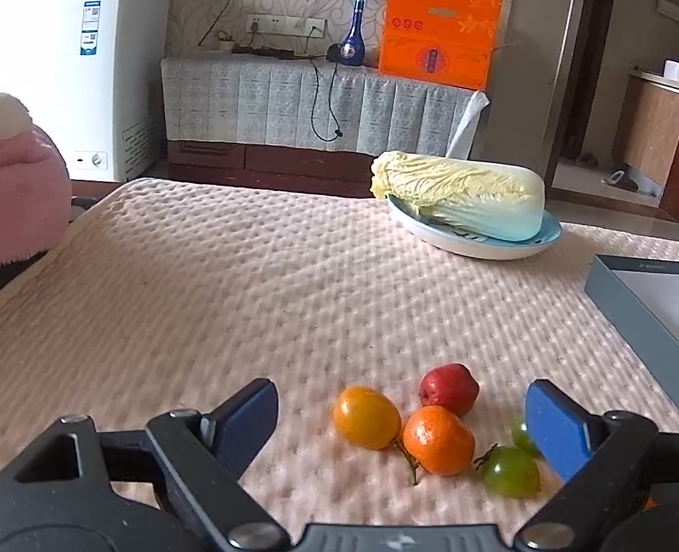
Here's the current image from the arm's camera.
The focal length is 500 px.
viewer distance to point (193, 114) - 178 cm
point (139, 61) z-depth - 167 cm
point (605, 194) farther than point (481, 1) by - 113 cm
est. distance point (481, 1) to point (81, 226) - 156 cm
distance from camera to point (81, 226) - 46 cm
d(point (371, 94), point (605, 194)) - 173 cm
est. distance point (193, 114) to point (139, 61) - 31 cm
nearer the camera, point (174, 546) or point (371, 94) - point (174, 546)
